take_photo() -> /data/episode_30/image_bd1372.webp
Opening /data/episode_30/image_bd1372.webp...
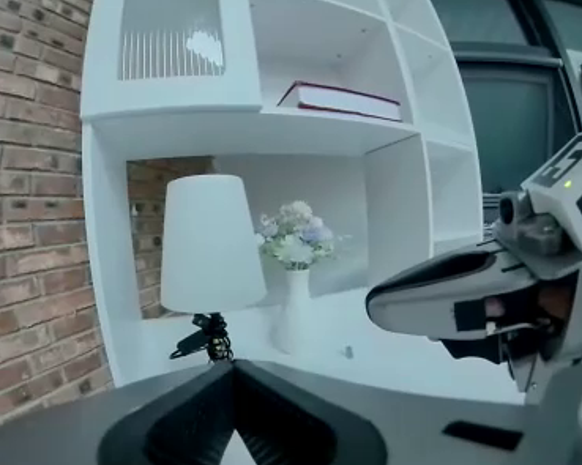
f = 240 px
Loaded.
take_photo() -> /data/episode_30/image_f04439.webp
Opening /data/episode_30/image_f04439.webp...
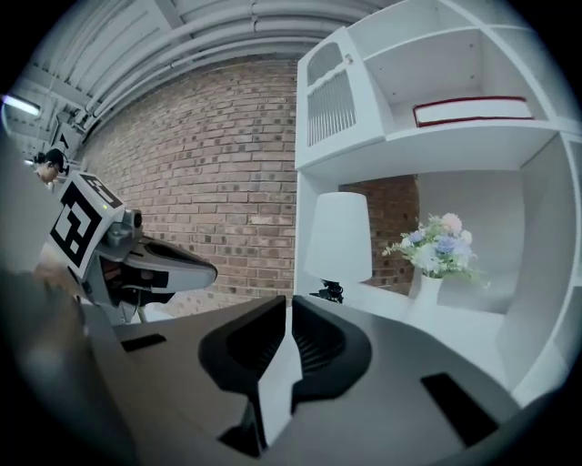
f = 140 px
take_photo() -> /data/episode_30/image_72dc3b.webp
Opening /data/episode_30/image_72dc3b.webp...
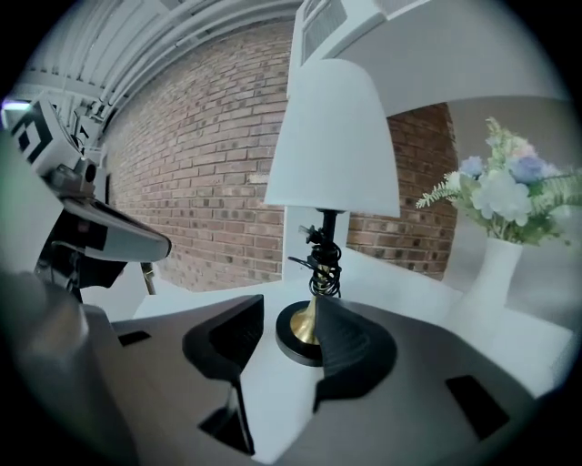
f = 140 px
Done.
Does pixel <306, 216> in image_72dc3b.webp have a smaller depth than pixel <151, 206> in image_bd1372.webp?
Yes
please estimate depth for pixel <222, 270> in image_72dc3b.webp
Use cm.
70.4cm
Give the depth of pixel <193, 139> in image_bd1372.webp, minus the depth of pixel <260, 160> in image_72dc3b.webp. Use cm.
-12.2cm
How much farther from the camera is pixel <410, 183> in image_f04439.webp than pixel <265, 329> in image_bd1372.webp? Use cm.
9.3cm
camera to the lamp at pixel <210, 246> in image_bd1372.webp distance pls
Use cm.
27.1cm
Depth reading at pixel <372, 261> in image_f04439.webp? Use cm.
73.0cm
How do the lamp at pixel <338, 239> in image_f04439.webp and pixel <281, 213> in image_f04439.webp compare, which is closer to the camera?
The lamp at pixel <338, 239> in image_f04439.webp
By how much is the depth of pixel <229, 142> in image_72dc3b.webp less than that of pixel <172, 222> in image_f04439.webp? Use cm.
12.4cm
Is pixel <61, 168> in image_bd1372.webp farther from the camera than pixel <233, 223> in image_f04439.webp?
No
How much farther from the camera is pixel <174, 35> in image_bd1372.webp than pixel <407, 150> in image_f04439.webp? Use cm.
5.9cm
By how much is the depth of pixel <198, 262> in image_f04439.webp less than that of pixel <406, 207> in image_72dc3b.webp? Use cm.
35.3cm
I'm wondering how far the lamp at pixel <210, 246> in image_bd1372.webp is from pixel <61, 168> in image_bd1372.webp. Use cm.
48.8cm
